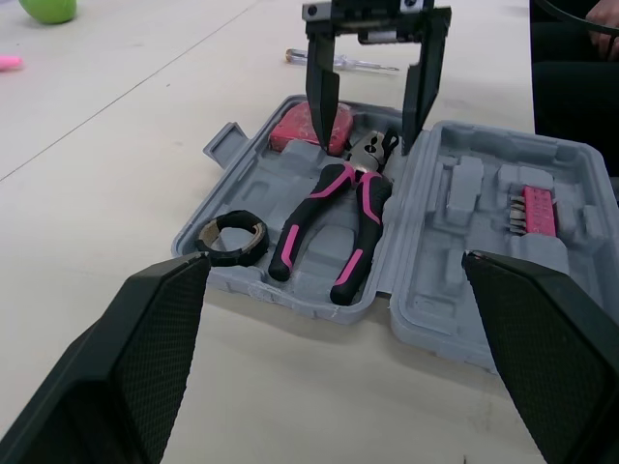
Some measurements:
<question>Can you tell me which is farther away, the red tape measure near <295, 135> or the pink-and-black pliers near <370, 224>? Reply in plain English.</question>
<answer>Of the red tape measure near <295, 135> and the pink-and-black pliers near <370, 224>, the more distant from the viewpoint is the red tape measure.</answer>
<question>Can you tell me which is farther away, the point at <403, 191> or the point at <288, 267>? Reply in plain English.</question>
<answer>Of the point at <403, 191> and the point at <288, 267>, the more distant from the viewpoint is the point at <403, 191>.</answer>
